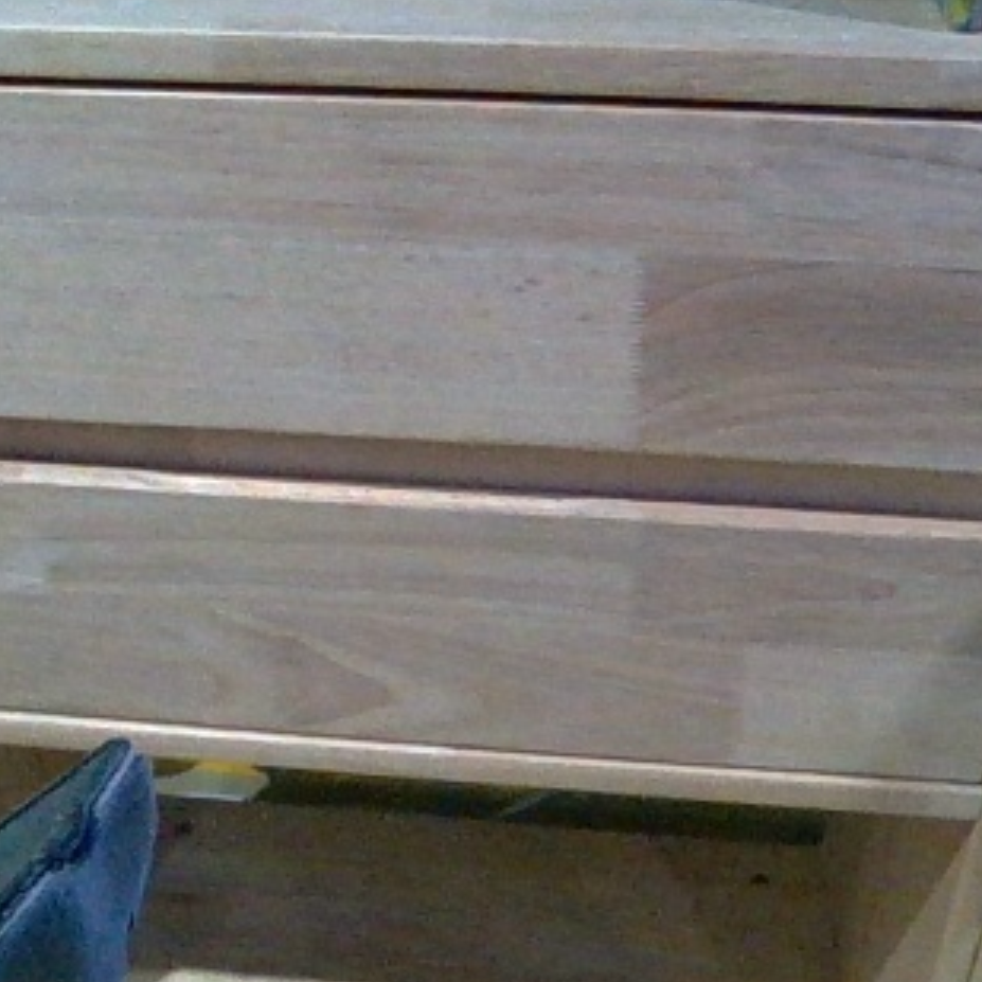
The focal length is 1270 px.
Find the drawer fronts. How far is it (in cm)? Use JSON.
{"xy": [354, 278], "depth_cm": 45.5}
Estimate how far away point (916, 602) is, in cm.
50.6
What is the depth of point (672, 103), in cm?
41.9
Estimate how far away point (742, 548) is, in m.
0.50
